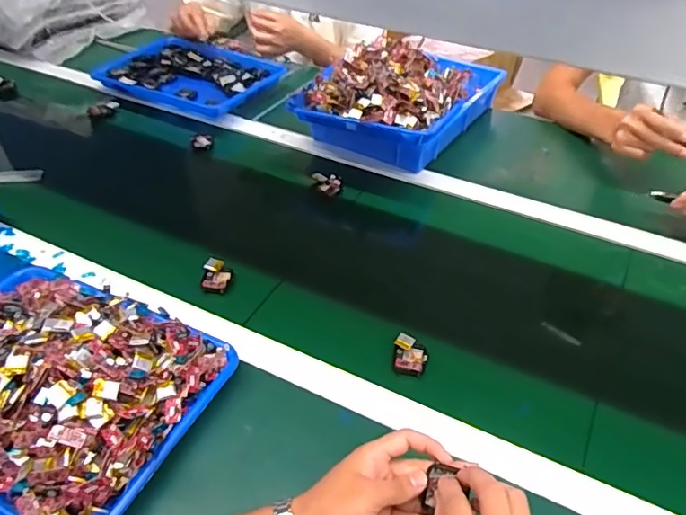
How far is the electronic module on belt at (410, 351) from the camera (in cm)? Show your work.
Endpoints: (409, 334), (409, 375)
Real span ≈ 4.7 cm
Span in pixels = 375 - 334 = 41 px
Focal length ≈ 520 px
Depth = focal length × real span / span in pixels = 520 × 4.7 / 41 = 59.6 cm
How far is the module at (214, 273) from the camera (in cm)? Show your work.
Endpoints: (216, 258), (216, 293)
Real span ≈ 4.7 cm
Span in pixels = 293 - 258 = 35 px
Depth = focal length × real span / span in pixels = 520 × 4.7 / 35 = 69.8 cm
